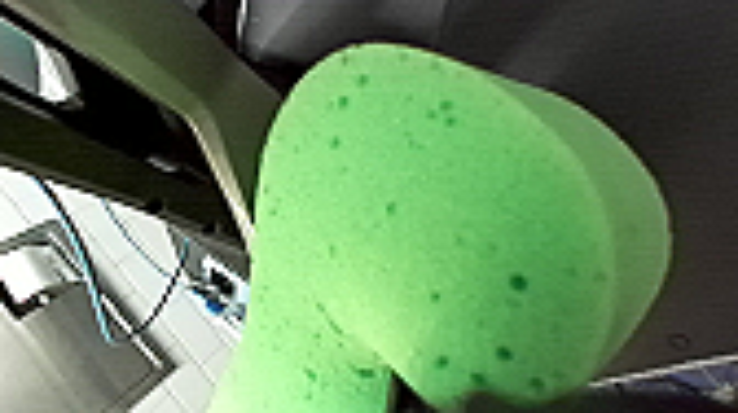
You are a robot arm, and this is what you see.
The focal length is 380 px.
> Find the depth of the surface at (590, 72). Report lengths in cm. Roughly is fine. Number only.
18
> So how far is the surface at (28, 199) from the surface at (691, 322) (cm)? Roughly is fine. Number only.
116
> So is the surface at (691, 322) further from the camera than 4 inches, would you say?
yes
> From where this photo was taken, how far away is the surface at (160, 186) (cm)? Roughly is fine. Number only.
16
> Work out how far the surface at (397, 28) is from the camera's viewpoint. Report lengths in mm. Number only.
251
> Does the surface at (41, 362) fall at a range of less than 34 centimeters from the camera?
no
